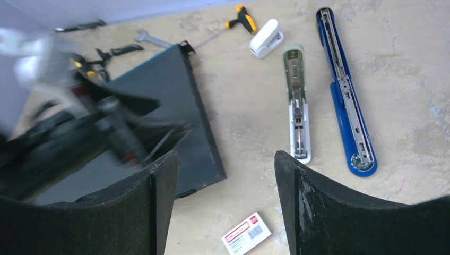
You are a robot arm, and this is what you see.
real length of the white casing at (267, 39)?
about 0.065 meters

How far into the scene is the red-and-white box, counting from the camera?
about 0.337 meters

